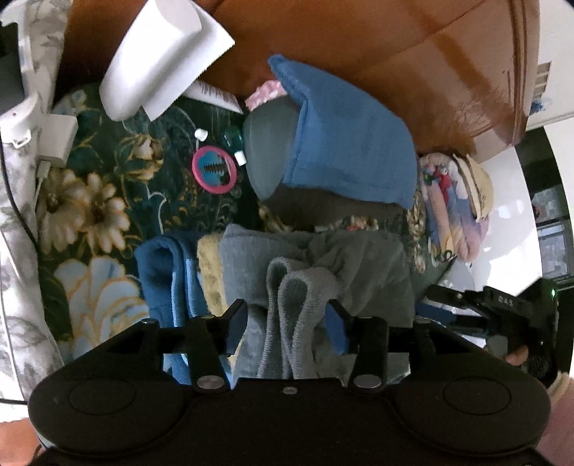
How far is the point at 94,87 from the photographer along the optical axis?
8.81 inches

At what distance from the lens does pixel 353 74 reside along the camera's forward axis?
383 millimetres

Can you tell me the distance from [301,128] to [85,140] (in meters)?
0.26

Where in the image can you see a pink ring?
(214, 169)

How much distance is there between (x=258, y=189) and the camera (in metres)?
0.38

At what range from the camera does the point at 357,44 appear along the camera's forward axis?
30.9 cm

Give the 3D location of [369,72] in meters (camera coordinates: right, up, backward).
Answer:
(0.132, 0.286, -0.381)

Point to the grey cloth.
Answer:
(298,287)

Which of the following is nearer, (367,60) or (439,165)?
(367,60)

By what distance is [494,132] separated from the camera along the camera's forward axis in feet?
2.60

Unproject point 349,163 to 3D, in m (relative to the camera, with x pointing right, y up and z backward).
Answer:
(0.077, 0.104, -0.350)

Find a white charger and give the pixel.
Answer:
(61, 136)

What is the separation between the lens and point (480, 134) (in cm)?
78.4

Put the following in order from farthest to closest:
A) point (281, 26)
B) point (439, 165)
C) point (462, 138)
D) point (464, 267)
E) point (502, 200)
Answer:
point (502, 200)
point (464, 267)
point (439, 165)
point (462, 138)
point (281, 26)

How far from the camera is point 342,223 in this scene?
54.8 cm

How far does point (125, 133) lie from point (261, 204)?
0.22 m

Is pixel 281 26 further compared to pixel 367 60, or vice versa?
pixel 367 60

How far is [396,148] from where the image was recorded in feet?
1.51

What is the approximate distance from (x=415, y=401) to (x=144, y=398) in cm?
6.4

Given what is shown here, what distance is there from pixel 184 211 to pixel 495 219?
1.84 metres
